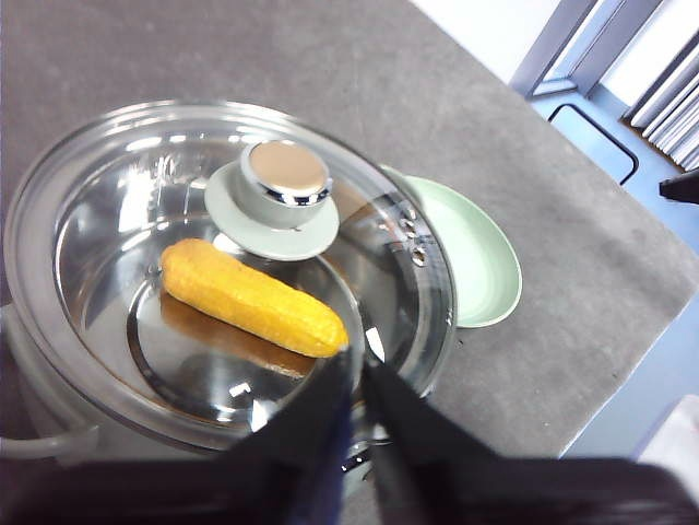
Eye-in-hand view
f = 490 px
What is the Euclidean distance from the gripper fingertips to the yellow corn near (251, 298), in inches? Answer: 7.4 in.
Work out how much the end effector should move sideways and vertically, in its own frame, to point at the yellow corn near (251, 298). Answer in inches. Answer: Left: 2.6 in, then down: 2.2 in.
